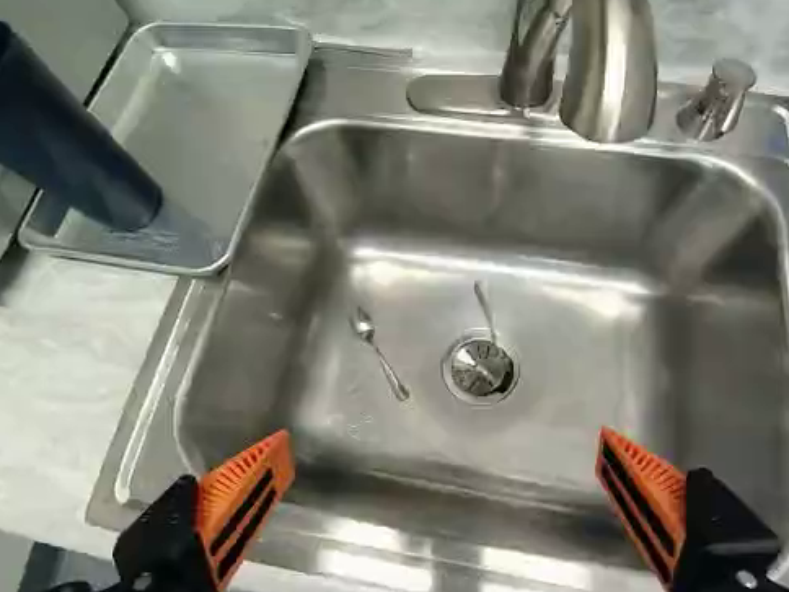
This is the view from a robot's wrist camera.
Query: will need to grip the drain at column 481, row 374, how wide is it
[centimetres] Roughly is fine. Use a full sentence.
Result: The real-world width of the drain at column 481, row 374 is close to 11 centimetres.
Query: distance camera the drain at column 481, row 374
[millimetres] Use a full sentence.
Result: The drain at column 481, row 374 sits 560 millimetres from the camera.
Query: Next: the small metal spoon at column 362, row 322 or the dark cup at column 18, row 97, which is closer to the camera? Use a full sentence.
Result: Between the small metal spoon at column 362, row 322 and the dark cup at column 18, row 97, the one more in the foreground is the dark cup.
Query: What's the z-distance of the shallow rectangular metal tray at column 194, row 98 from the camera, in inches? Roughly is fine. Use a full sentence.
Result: In camera coordinates, the shallow rectangular metal tray at column 194, row 98 has a depth of 18 inches.
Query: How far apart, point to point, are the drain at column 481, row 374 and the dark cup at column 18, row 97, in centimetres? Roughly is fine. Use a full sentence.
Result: Going straight from the drain at column 481, row 374 to the dark cup at column 18, row 97 covers 51 centimetres.
